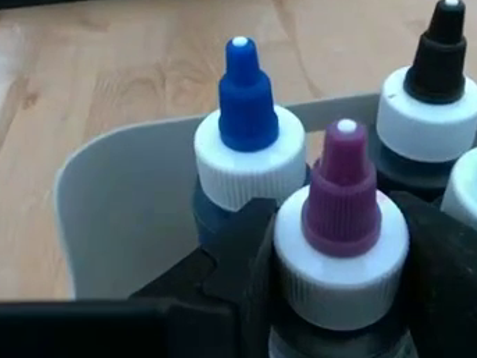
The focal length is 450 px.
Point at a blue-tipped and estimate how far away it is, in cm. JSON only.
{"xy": [248, 135], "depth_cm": 9.8}
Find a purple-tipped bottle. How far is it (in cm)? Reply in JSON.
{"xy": [340, 244], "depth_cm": 7.9}
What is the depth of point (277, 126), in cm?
10.2
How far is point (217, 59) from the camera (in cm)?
30.9
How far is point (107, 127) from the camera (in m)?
0.26
